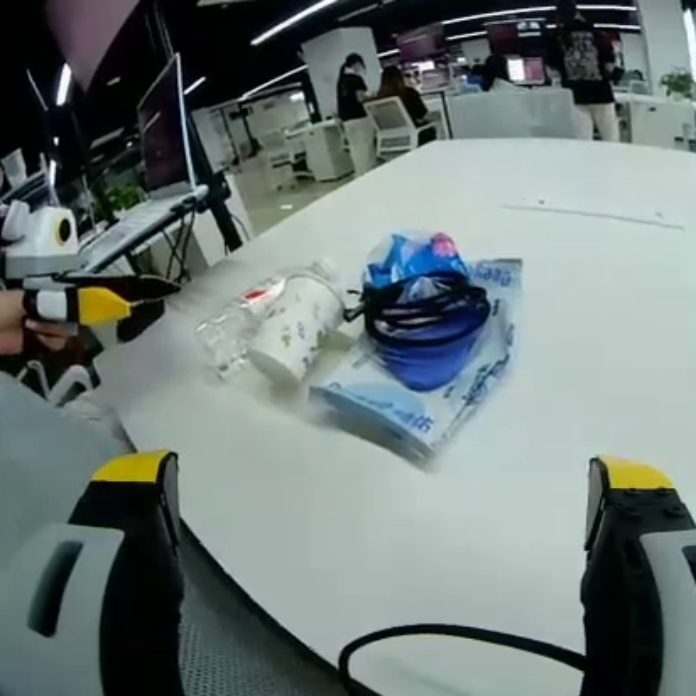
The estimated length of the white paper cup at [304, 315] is 9.6cm.
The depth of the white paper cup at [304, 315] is 28.7cm.
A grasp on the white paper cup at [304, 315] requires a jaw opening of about 5.0cm.
